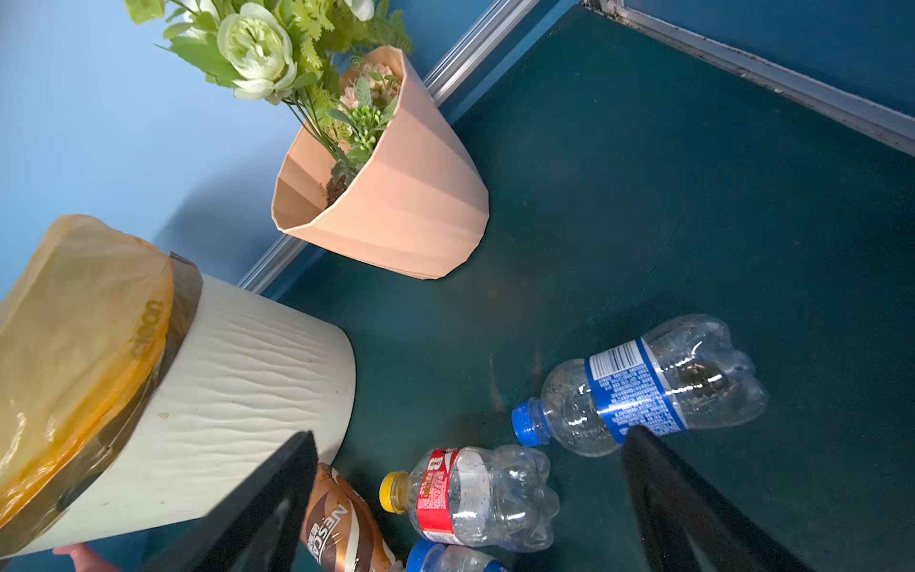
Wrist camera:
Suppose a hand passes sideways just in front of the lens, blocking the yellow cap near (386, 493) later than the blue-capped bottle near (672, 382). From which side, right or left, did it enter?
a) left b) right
b
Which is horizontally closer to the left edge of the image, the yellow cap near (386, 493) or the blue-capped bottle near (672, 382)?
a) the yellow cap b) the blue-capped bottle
a
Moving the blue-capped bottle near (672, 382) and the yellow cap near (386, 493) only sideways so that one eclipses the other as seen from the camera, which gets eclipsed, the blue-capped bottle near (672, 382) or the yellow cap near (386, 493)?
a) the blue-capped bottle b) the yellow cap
b
